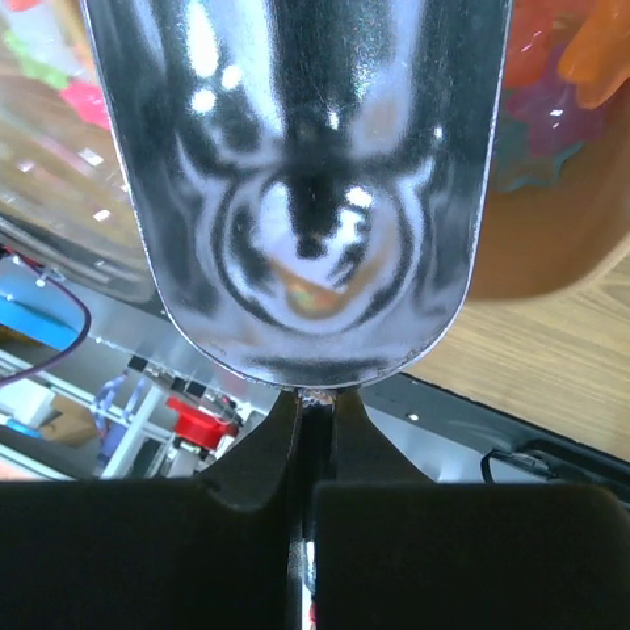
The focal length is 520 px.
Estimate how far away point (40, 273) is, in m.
0.56
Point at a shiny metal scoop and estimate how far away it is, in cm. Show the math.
Location: (303, 141)
Endpoints: (131, 194), (482, 194)
Span in the image = 482 - 131 = 351 px
Physical span ≈ 5.4 cm
Depth = focal length × physical span / span in the image = 520 × 5.4 / 351 = 8.0 cm
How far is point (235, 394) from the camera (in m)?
0.85
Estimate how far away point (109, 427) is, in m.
2.17
